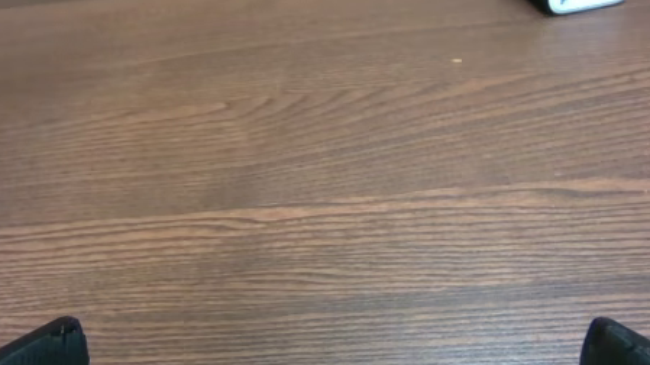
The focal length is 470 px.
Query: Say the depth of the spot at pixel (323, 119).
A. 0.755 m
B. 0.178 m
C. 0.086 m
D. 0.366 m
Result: D
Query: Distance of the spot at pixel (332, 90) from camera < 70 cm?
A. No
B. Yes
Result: B
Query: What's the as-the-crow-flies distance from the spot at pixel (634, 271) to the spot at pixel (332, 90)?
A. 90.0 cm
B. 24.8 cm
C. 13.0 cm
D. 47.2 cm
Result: B
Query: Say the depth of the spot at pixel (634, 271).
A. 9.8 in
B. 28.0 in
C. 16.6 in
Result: A
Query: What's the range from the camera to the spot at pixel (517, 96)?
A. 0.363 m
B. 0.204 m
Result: A
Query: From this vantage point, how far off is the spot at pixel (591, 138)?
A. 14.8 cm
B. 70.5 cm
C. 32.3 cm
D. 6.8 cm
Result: C
